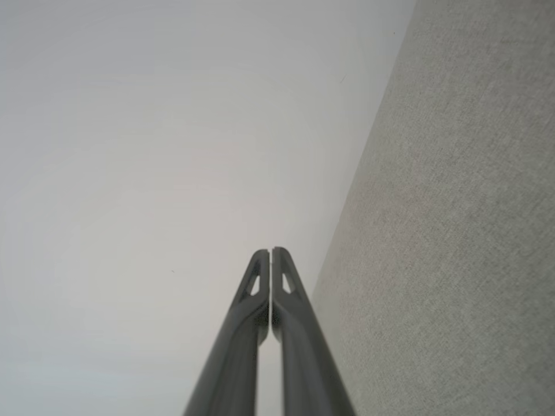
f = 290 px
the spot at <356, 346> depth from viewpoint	0.32 meters
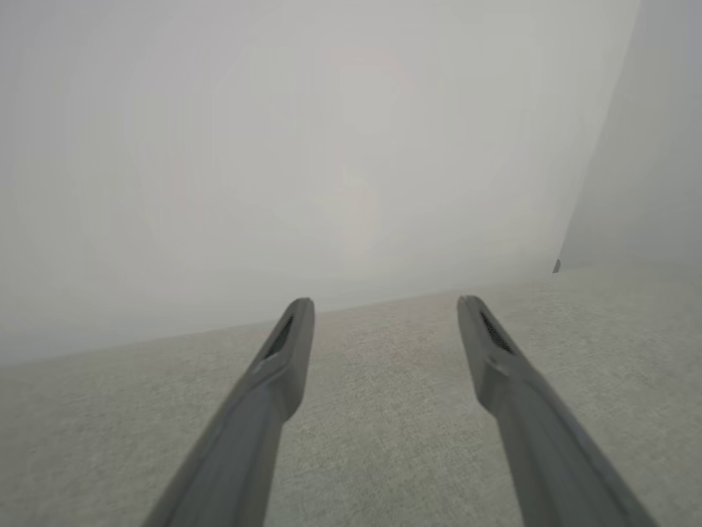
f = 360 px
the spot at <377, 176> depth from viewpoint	0.46 meters
